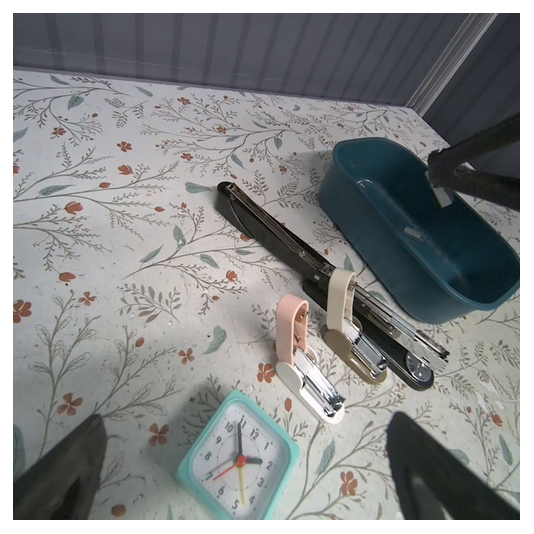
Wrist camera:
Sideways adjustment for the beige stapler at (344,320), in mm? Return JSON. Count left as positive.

{"left_mm": -94}

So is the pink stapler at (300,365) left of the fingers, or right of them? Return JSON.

{"result": "right"}

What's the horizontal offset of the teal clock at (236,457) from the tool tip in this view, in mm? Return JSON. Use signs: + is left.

{"left_mm": 5}

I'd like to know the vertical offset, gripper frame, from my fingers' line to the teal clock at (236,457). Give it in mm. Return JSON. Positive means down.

{"down_mm": 98}

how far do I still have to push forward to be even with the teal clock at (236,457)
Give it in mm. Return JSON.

{"result_mm": 52}

